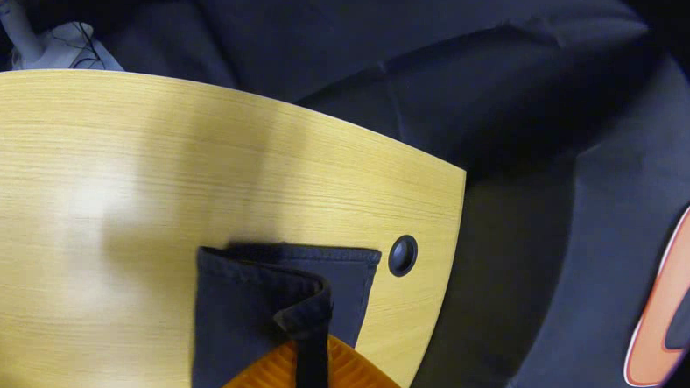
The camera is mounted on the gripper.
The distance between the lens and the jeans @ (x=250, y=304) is 0.19 m.
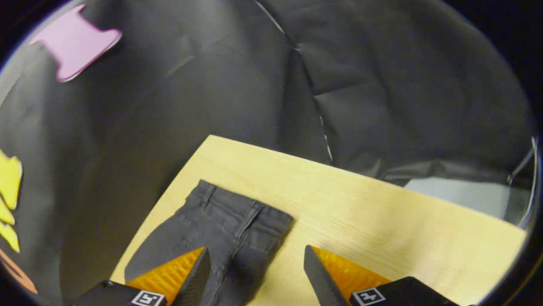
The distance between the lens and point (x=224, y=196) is 0.26 m.
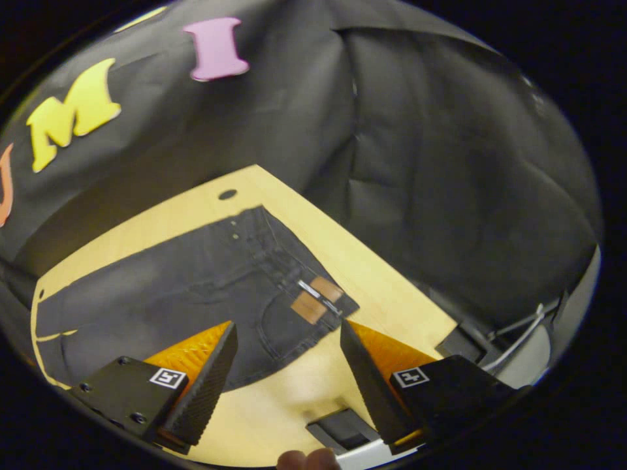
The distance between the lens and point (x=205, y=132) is 0.47 m.
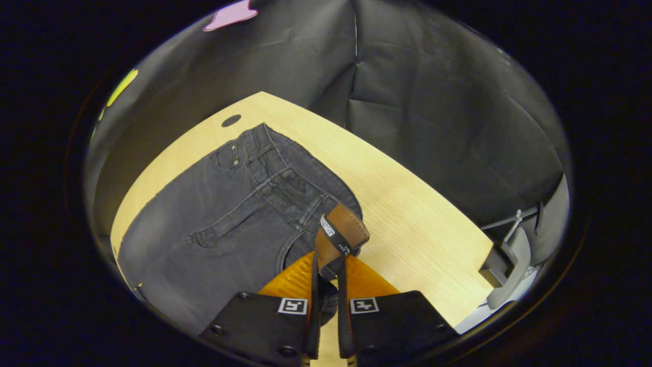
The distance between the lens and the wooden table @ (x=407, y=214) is 0.16 m.
